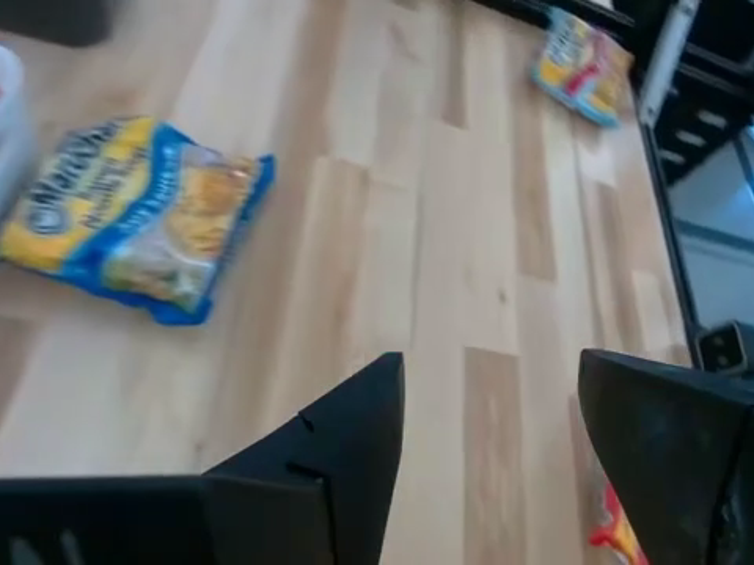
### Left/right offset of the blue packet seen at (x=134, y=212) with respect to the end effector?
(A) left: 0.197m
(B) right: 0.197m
(A) left: 0.197m

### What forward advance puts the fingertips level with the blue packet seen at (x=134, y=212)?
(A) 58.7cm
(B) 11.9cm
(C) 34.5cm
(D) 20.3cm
(D) 20.3cm

